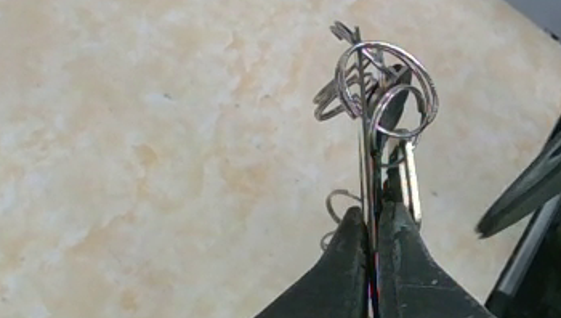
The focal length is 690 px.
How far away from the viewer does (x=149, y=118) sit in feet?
1.82

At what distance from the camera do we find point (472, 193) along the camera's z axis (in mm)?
599

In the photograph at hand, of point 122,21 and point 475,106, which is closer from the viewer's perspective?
point 122,21

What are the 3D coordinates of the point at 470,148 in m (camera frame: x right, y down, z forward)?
(0.176, -0.010, 0.625)

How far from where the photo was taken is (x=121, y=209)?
20.12 inches

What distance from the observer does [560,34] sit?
79.9 centimetres

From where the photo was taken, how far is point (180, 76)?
58.2 cm

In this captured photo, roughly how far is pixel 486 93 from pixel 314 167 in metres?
0.21

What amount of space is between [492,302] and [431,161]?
0.435 feet

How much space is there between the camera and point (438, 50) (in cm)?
68.0

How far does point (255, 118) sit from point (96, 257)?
0.17 metres

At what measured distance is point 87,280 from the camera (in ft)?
1.57

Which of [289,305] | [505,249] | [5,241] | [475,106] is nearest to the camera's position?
[289,305]

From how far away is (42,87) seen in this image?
1.787 feet

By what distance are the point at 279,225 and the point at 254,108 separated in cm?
10.7

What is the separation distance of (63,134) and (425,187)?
0.951ft

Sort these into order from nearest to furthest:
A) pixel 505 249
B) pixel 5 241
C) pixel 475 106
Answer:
pixel 5 241 → pixel 505 249 → pixel 475 106

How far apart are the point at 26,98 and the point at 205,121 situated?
0.13 meters

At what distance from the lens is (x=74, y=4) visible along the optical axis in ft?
1.94

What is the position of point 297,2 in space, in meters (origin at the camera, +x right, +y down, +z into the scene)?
(0.018, -0.150, 0.661)

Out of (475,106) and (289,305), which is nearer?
(289,305)

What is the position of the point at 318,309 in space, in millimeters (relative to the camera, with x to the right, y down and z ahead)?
(5, 20, 94)

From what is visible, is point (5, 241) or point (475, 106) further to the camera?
point (475, 106)
